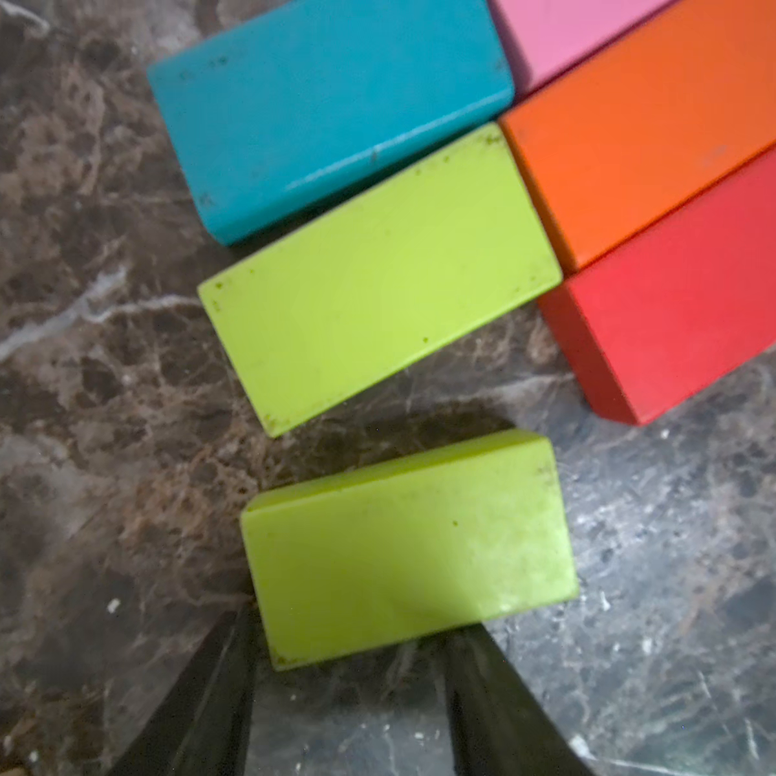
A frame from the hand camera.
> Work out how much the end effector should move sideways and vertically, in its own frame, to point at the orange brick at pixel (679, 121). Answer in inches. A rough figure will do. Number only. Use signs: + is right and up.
2, 4
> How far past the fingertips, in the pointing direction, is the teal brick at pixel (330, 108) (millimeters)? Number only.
27
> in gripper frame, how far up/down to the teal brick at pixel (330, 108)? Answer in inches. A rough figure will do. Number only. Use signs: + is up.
4
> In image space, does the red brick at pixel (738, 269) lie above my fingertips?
yes
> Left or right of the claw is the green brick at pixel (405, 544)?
right
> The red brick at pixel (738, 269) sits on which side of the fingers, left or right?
right
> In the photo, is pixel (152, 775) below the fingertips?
yes
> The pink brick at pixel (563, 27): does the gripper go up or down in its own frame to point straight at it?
up
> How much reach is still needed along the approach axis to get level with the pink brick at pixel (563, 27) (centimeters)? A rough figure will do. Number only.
3
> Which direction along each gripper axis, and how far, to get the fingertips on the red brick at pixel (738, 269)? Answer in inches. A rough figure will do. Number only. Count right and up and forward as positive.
3, 3, 1
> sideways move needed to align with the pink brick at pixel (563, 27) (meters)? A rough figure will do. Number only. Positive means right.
0.04
